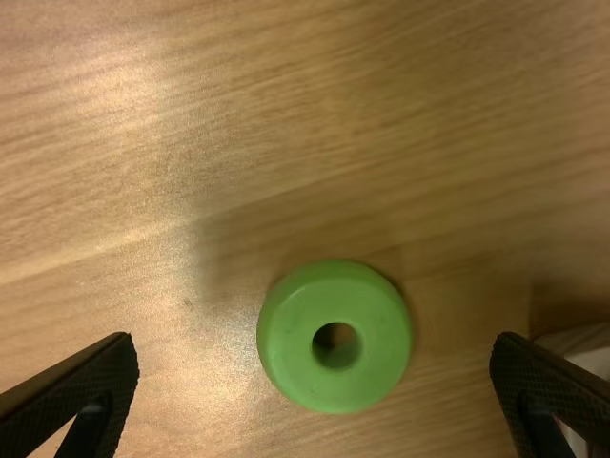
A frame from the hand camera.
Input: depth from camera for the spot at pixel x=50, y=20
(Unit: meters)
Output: 0.121
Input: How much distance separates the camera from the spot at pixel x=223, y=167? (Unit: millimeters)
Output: 130
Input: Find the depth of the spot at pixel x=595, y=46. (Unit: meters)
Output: 0.128
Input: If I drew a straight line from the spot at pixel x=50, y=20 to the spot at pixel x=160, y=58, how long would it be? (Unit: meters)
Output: 0.037
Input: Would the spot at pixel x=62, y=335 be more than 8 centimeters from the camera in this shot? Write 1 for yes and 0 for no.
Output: 1
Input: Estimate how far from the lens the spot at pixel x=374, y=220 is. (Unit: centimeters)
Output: 13.5
